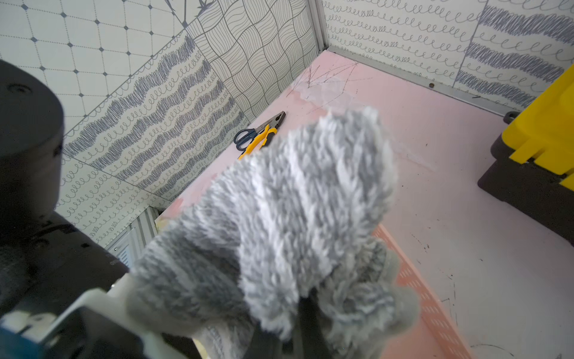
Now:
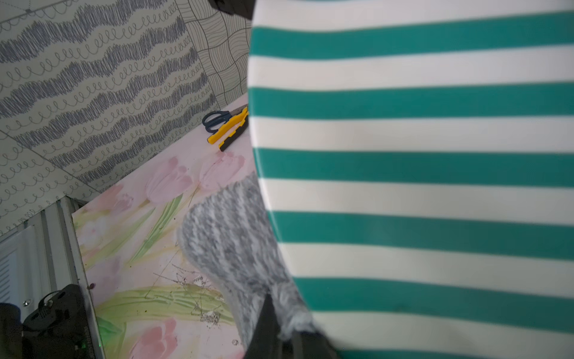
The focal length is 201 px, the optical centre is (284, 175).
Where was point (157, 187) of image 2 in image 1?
hidden
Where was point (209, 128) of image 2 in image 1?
[239, 147]
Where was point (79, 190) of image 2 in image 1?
[156, 201]
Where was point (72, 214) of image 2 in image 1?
[154, 221]
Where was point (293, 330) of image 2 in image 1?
moved
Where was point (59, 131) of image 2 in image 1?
[138, 166]
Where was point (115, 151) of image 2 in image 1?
[175, 171]
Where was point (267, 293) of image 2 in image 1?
moved
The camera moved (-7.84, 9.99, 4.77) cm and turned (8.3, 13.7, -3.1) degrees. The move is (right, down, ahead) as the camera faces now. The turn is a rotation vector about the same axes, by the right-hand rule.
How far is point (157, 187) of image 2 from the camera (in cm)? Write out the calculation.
Match in image 1: hidden, so can't triangulate
Depth by eye ≈ 41.4 cm
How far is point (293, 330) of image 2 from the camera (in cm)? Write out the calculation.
Match in image 1: it moved, so can't triangulate
Depth by eye ≈ 6.4 cm
